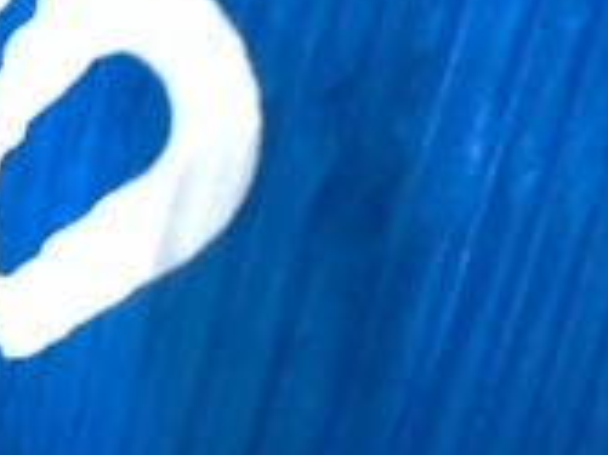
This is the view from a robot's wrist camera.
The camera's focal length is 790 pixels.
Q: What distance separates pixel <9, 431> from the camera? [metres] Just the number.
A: 0.054
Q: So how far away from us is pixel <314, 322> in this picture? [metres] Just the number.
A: 0.047
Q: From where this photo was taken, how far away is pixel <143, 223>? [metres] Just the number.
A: 0.048
